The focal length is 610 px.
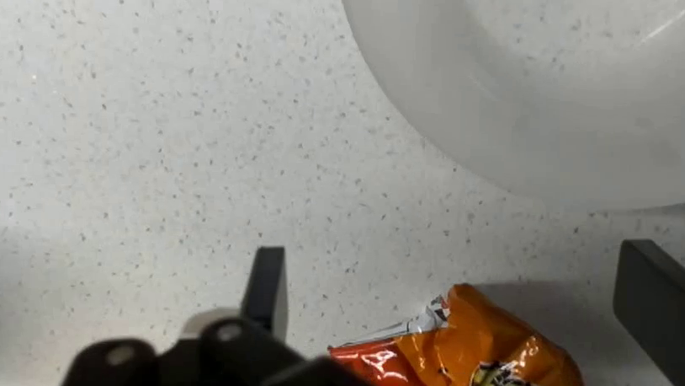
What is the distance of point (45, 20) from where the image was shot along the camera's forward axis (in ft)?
1.049

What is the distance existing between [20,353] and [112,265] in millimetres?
89

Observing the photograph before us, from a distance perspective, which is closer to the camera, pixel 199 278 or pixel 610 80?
pixel 610 80

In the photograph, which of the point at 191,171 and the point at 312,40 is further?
the point at 191,171

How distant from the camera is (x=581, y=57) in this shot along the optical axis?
0.962 ft

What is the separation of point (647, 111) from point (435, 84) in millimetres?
107

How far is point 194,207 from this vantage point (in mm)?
336

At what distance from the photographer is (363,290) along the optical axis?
13.24 inches

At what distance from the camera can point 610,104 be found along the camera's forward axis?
0.952ft

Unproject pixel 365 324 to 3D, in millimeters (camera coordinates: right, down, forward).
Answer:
(13, 73, 341)

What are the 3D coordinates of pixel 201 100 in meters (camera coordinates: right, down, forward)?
(-0.074, -0.048, 0.321)

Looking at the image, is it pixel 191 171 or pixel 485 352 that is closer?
pixel 485 352

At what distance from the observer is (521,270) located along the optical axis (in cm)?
32.3

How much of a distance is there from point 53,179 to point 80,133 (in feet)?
0.105

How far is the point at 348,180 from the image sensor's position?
322 millimetres

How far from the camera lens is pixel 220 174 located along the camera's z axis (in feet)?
1.081

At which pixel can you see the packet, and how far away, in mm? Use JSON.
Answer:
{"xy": [490, 340], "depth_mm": 270}

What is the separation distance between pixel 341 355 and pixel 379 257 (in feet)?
0.183
